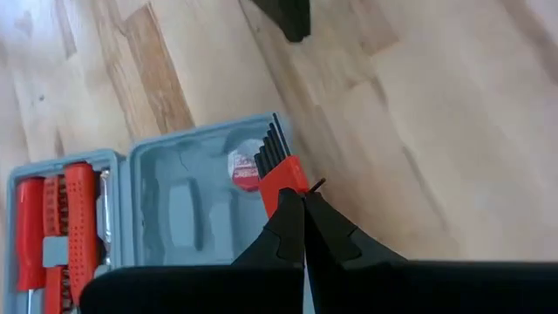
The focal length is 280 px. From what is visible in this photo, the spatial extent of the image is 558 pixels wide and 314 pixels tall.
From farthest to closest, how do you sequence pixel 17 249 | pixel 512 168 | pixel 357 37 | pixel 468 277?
1. pixel 17 249
2. pixel 357 37
3. pixel 512 168
4. pixel 468 277

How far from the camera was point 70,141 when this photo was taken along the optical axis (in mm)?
257

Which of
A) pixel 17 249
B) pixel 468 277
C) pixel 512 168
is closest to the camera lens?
pixel 468 277

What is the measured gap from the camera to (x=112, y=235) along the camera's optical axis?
203mm

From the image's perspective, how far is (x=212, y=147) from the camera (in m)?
0.19

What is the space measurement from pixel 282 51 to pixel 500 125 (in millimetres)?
141

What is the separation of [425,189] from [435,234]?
25 millimetres

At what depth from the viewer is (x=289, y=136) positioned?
192 mm

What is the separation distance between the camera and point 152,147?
0.20 m

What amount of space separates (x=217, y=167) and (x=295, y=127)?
0.06 metres

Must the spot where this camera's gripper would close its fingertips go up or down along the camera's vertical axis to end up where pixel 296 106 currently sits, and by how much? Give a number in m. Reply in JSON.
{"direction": "up", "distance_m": 0.053}

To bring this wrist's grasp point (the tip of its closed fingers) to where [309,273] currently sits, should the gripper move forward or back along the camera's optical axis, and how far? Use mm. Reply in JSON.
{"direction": "back", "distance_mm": 21}

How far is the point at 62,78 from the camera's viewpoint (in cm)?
27.0

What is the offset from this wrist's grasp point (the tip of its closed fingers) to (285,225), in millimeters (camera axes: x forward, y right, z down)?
(-33, -8, 0)

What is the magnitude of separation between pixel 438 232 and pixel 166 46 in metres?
0.24

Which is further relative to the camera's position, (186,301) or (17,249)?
(17,249)

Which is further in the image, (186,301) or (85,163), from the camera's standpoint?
(85,163)

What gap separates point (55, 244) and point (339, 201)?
225 mm

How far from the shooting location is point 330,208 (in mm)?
89

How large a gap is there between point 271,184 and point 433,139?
106mm

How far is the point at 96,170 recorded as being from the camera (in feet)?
0.72

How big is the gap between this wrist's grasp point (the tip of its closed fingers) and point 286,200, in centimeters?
1.5

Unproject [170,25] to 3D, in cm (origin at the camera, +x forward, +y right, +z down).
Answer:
(23.6, -9.0, -11.0)

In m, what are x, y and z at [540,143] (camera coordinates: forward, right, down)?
(0.149, 0.140, -0.007)

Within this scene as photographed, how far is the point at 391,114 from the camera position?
0.17m

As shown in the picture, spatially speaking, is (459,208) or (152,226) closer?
(459,208)

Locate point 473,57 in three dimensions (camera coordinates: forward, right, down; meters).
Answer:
(0.163, 0.114, -0.058)
